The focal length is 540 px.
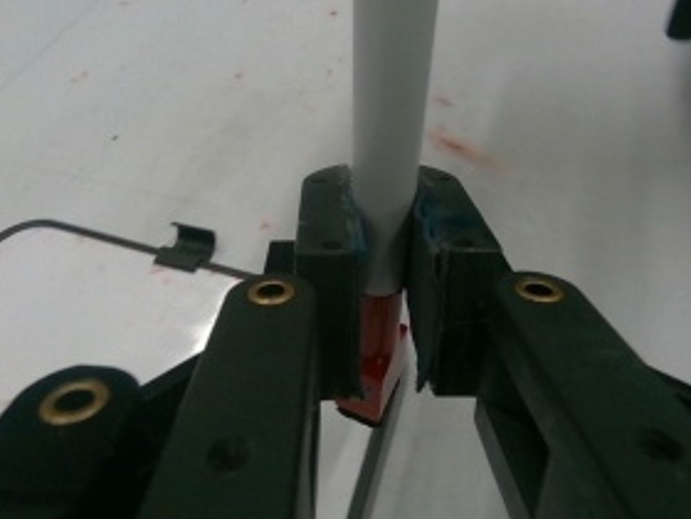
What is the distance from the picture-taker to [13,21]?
30.8 cm

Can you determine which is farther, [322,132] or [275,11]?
[275,11]

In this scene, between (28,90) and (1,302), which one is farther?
(28,90)

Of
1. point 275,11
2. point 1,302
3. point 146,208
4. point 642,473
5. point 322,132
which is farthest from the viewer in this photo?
point 275,11

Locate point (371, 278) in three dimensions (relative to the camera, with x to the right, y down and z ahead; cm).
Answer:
(0.5, 0.3, 10.2)

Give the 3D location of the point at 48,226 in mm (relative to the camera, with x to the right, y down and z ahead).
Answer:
(-119, -13, 213)

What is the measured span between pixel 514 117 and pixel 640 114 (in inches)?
2.38

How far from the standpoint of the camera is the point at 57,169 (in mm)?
233

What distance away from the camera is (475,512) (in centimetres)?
14.9

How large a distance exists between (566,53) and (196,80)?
0.195 meters

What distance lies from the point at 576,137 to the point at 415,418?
0.154 meters

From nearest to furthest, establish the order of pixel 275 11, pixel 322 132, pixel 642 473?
pixel 642 473, pixel 322 132, pixel 275 11

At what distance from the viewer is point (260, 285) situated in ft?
0.256

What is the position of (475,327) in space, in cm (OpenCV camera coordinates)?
(2.0, 1.1, 8.4)

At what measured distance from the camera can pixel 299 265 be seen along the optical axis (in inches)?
3.21

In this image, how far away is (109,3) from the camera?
1.041 feet

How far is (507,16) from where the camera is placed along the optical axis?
303mm

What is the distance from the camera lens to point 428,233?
0.089 meters

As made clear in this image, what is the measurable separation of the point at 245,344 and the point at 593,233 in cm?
18.0

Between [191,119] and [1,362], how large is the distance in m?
0.132

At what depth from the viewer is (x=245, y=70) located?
275mm

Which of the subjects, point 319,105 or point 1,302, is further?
point 319,105
